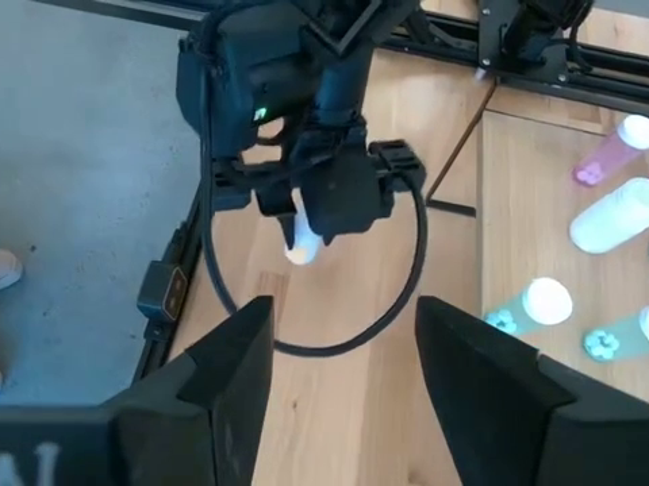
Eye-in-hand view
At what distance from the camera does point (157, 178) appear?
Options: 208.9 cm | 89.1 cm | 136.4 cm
136.4 cm
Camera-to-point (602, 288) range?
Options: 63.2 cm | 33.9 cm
33.9 cm
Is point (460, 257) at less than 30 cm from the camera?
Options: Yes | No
No
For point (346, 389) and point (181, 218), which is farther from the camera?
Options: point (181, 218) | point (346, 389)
point (181, 218)
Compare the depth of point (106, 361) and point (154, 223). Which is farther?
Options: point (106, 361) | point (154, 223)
point (154, 223)
